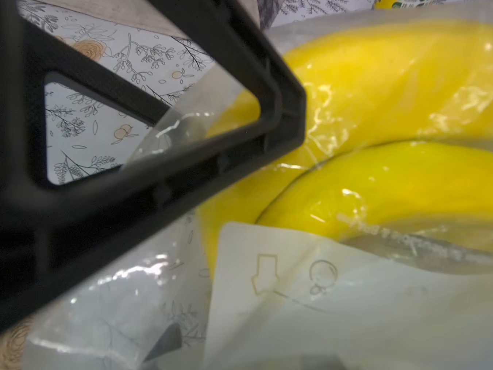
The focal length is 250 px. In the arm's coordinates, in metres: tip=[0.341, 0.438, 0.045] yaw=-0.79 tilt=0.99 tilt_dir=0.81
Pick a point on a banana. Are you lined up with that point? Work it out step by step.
Banana: pixel (427, 79)
Where the gripper would land, going straight down: (240, 339)
Offset right in the picture ≈ 0.077 m
Offset up in the picture ≈ 0.084 m
Picture right, in the arm's axes = (cos(yaw), sin(yaw)) = (cos(-0.79), sin(-0.79)) = (0.704, -0.710)
Picture up, in the arm's axes = (-sin(yaw), cos(yaw)) = (0.710, 0.704)
Move = offset right · picture right + offset up · picture up = 0.077 · (0.704, -0.710) + 0.084 · (0.710, 0.704) = (0.114, 0.004) m
New position = tip + move = (0.341, 0.438) + (0.114, 0.004) = (0.455, 0.442) m
Length of the move = √(0.114² + 0.004²) = 0.114 m
Lined up (within 0.02 m)? 0.114 ≥ 0.02, so no
